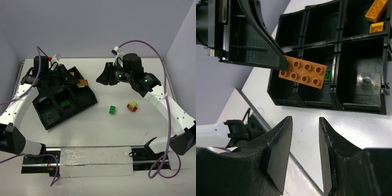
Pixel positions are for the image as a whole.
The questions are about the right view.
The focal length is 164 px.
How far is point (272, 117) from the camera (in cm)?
62.0
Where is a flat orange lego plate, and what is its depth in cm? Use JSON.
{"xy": [304, 73], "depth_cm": 22.3}
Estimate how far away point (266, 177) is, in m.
0.074
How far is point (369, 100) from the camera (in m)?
0.429
